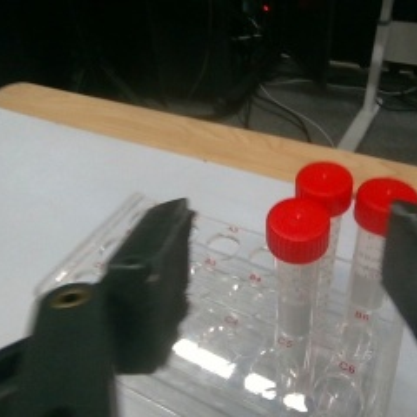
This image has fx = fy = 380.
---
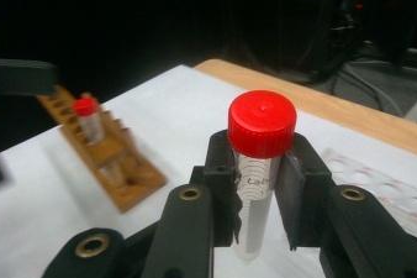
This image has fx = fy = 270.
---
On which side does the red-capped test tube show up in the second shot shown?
left
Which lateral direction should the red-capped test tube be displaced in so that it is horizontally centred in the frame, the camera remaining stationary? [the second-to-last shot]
left
